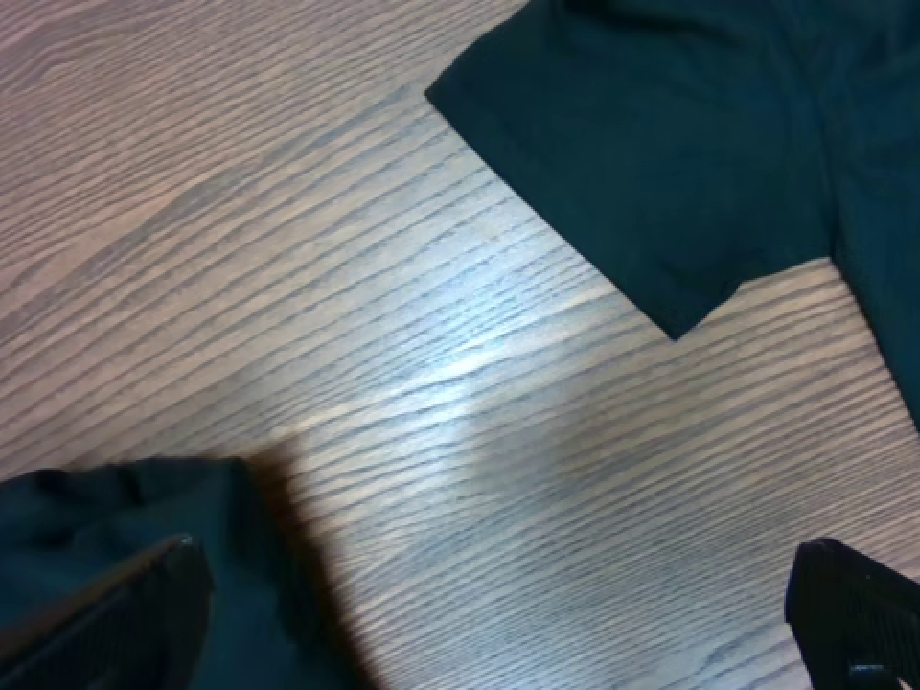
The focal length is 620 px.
Where's the cloth at <54, 526> relative to the claw, left or right?
left
From the jaws, how far left or right is the sleeve at <629, 104>, in cm? Digits only. Use signs: + is right.
+5.6
How far must I push the gripper forward so the fingertips line up with the cloth at <54, 526>, in cm? Digits only.
13.7
The gripper needs to line up with the black garment at <736, 137>; what side-to-side move does that take, in cm? Digits only. Positive means right.
+10.2
What is the projected distance from the fingertips to the black garment at <736, 137> along the approach direction, in cm? Digits only.
21.0
Based on the wrist camera, what up or down move of the end effector aligns it with the black garment at <736, 137>, in cm? Digits only. Positive means down.
-4.1
What's the range from the camera to the sleeve at <629, 104>, in cm? Digits only.
27.1
